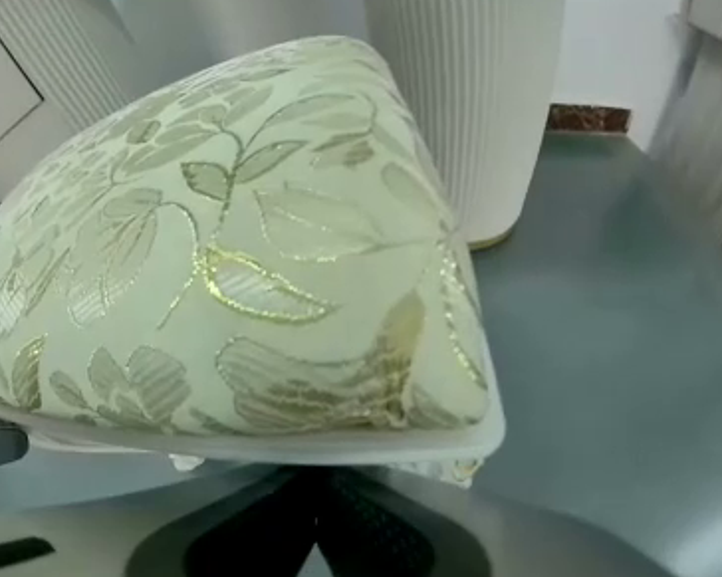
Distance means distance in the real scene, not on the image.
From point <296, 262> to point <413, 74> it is 0.41 m.
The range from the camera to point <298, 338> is 0.06 m.
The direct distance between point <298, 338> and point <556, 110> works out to 1.05 m.
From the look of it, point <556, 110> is 0.75 m from the camera.
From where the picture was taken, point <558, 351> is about 0.45 m away.
